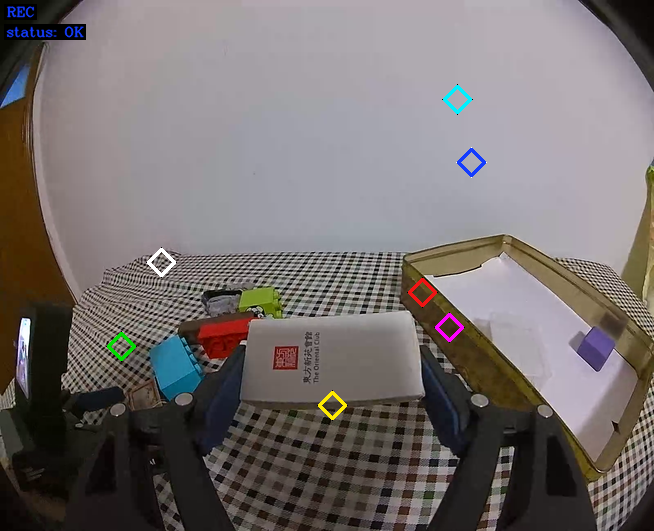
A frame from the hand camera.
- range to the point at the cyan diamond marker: 25.0 cm
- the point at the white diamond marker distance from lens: 45.6 cm
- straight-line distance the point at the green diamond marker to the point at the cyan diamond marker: 57.3 cm
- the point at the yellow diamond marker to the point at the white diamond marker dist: 52.5 cm
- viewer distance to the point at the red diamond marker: 22.7 cm
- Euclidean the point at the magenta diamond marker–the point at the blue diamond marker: 25.9 cm
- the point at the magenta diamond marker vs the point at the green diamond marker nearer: The point at the magenta diamond marker
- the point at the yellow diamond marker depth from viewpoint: 9.1 cm
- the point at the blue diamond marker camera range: 29.5 cm
